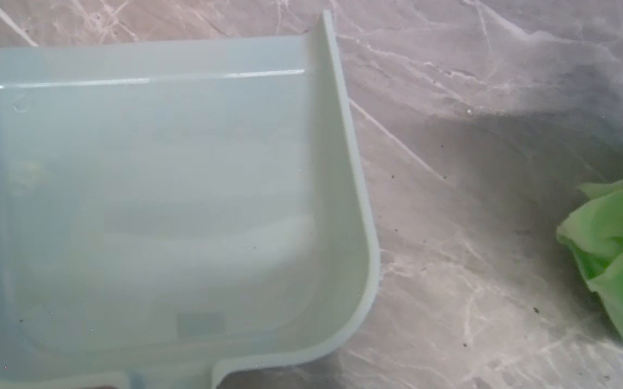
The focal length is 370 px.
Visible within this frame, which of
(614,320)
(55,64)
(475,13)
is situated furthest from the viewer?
(475,13)

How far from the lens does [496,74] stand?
0.581ft

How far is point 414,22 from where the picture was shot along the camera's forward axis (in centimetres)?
17.4

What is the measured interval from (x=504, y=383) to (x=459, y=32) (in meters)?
0.13

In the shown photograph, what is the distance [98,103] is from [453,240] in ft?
0.45

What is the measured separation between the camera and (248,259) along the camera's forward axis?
0.400 feet

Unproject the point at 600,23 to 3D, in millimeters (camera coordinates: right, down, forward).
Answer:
(121, -67, 202)

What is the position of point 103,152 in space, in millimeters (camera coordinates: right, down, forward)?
(-73, -14, 117)

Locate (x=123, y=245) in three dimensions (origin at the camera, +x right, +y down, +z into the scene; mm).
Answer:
(-62, 15, 110)

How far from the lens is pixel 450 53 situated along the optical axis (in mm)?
174

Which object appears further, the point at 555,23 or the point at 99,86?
the point at 555,23

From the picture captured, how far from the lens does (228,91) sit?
0.456ft

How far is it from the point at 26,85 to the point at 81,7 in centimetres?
3.6

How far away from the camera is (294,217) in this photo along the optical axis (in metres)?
0.13

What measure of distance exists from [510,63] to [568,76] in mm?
26

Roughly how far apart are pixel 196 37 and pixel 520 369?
0.16m

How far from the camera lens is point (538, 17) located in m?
0.19

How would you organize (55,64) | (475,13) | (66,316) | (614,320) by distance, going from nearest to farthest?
(66,316) → (55,64) → (614,320) → (475,13)

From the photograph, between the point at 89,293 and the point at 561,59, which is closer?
the point at 89,293

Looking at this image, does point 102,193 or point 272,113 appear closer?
point 102,193

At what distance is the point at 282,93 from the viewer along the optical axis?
0.477ft

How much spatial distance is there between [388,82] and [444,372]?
0.10 metres

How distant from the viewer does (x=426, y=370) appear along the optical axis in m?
0.13
